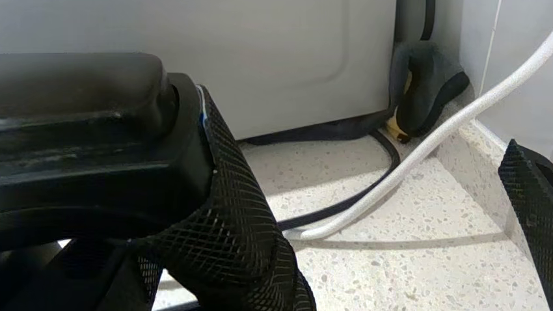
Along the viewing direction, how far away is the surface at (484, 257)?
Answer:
Roughly 24.9 centimeters from the viewpoint.
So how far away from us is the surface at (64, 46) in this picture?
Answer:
It's 26.9 centimeters away.
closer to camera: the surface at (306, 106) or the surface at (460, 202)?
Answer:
That's the surface at (460, 202).
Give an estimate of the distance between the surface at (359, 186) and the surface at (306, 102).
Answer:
Best guess: 7.8 centimeters.
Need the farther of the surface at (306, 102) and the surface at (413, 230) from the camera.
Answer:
It's the surface at (306, 102).
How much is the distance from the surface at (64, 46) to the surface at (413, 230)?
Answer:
It's about 24.8 centimeters.
